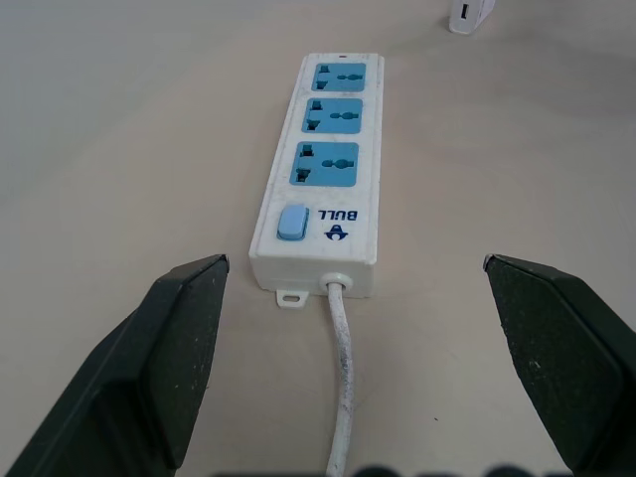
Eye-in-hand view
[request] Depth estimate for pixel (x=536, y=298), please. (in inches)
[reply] Close to 3.2in.
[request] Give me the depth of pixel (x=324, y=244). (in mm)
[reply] 167mm, roughly.
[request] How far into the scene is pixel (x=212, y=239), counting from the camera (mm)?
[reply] About 224mm.
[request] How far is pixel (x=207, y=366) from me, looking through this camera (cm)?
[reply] I'd say 8.7cm.
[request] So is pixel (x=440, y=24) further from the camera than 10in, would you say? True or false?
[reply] true
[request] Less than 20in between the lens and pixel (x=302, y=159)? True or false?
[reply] true
